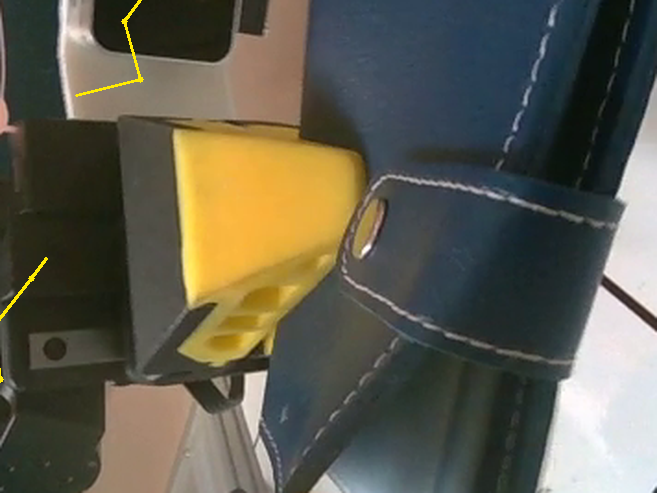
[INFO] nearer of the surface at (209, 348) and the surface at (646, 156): surface at (209, 348)
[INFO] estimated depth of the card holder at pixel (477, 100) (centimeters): 9.5
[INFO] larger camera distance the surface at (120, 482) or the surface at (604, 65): surface at (120, 482)
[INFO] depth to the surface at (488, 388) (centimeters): 10.4
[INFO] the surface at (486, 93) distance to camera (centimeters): 9.3
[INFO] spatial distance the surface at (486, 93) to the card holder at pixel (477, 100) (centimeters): 0.2
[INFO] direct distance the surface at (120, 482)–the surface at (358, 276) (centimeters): 76.4
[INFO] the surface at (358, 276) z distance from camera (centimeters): 11.2
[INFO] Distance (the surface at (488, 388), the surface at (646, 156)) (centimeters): 20.2
